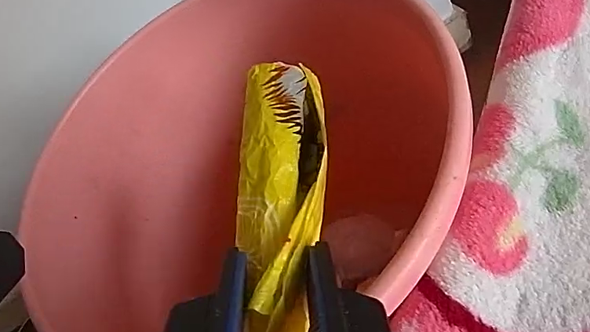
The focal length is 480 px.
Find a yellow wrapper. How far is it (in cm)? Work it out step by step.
Position in the image: (282, 126)
Edges: (237, 215), (322, 220)
Size in pixels = sqrt((322 - 237)**2 + (220 - 215)**2) = 85 px
Real size ~ 2.3 cm
Distance from the camera = focal length * real size / size in pixels = 480 * 2.3 / 85 = 13.0 cm
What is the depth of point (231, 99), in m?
0.327
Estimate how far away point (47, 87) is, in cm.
70.4
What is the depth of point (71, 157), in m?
0.266
